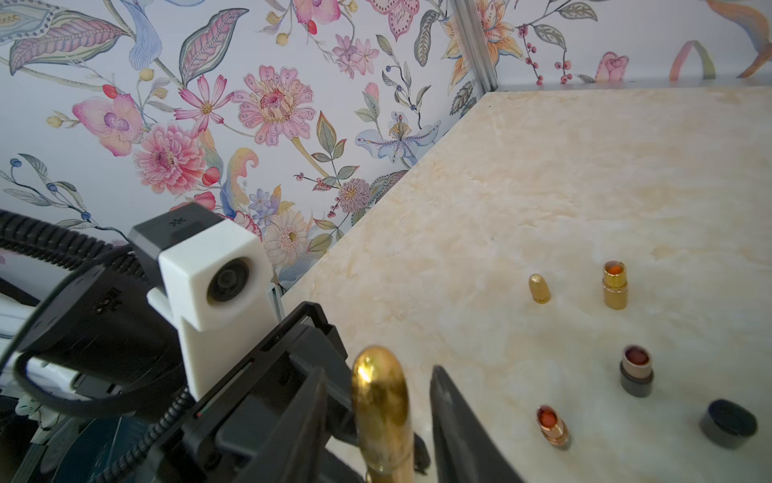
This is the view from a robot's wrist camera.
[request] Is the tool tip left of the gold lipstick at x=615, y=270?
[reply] yes
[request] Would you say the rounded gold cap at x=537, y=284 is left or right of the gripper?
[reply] right
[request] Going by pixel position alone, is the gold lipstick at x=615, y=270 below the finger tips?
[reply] no
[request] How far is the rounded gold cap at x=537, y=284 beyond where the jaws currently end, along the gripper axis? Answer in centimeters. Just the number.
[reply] 18.6
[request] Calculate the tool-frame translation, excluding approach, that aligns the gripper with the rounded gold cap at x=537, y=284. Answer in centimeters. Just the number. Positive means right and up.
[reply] 17.8, -9.7
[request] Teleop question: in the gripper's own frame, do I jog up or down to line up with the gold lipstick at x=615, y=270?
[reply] down
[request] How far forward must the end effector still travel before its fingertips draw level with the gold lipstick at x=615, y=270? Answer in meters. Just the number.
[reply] 0.148
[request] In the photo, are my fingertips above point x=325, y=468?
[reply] yes
